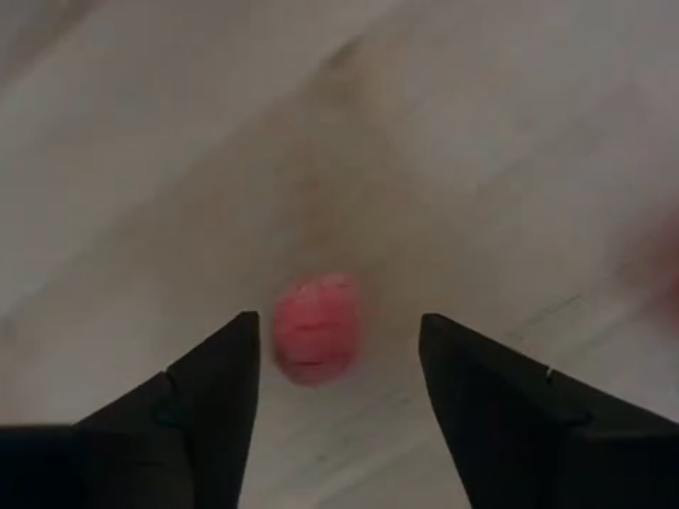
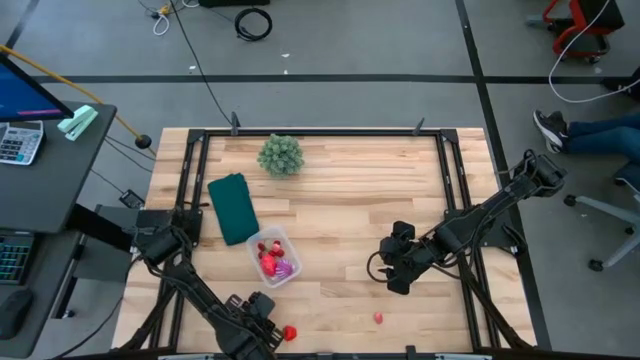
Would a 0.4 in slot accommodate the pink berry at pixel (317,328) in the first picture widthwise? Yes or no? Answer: no
